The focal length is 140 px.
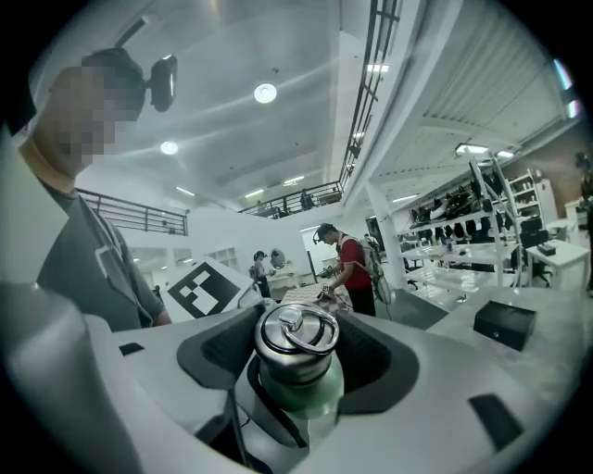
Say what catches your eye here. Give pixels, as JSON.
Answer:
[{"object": "red shirt", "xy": [352, 269]}]

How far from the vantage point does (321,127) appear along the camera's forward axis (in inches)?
160.20

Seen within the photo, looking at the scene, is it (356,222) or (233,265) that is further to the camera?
(356,222)

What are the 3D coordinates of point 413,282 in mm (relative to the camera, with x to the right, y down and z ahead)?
(2913, 1035, 2816)

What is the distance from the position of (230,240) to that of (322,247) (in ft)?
12.252

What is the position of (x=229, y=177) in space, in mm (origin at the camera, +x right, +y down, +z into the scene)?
(-3048, -2906, 5666)

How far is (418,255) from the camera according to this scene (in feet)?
5.921

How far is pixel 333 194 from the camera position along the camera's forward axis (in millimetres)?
5668

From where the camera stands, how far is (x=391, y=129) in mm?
1322

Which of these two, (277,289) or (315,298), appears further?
(277,289)

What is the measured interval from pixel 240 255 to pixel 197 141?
152.81 inches

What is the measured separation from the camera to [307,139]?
466.5cm

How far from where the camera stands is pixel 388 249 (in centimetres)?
251.6

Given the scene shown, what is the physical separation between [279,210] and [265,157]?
2313mm

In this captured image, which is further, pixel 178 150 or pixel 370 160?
pixel 178 150

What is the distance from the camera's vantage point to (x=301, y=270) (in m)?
3.672

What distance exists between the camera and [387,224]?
97.95 inches

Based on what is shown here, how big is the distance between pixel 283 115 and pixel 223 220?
3786mm
